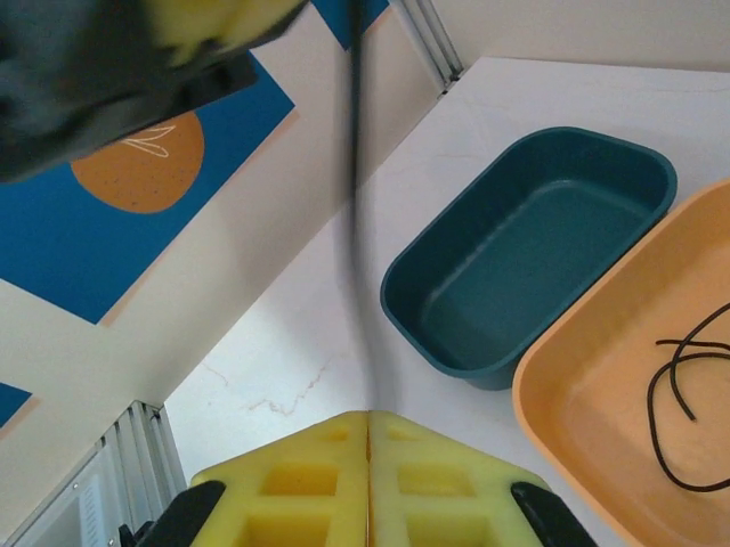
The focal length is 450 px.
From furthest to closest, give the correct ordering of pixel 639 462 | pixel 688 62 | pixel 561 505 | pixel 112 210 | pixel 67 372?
pixel 67 372, pixel 112 210, pixel 688 62, pixel 639 462, pixel 561 505

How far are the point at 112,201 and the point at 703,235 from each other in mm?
615

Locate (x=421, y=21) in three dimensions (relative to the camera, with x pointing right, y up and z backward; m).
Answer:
(0.088, 0.379, -0.668)

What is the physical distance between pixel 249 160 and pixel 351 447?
612 millimetres

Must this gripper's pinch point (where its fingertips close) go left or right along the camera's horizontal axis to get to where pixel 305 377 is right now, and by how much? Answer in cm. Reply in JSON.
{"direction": "left", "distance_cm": 6.8}

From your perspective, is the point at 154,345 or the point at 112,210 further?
the point at 154,345

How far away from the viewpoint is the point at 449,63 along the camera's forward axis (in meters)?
0.721

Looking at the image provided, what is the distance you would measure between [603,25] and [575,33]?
1.53 inches

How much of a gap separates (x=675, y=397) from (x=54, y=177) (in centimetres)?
64.1

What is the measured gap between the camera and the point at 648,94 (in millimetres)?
463

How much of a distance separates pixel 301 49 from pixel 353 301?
355 mm

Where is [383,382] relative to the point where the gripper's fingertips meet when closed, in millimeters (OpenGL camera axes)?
(20, -76, -358)

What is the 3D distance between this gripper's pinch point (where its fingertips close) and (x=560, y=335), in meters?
0.264

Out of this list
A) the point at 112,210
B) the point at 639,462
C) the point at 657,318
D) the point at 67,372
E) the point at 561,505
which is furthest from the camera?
the point at 67,372

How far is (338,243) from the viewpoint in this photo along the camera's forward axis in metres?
0.620

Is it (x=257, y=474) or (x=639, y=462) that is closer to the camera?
(x=257, y=474)

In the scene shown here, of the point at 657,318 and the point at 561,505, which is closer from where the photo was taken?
the point at 561,505

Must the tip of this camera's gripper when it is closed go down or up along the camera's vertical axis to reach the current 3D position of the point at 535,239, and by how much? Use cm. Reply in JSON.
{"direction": "up", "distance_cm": 6.7}

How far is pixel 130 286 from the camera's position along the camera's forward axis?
61.3 centimetres

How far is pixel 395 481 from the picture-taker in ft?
0.213

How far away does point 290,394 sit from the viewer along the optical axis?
51.4cm

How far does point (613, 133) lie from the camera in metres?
0.461

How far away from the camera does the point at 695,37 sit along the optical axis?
427 millimetres

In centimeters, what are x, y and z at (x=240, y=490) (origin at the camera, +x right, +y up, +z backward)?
(-1.7, -3.0, -6.2)

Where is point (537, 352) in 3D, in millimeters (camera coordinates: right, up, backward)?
(123, -56, -314)

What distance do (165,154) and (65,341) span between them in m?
0.285

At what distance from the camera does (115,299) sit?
0.609 metres
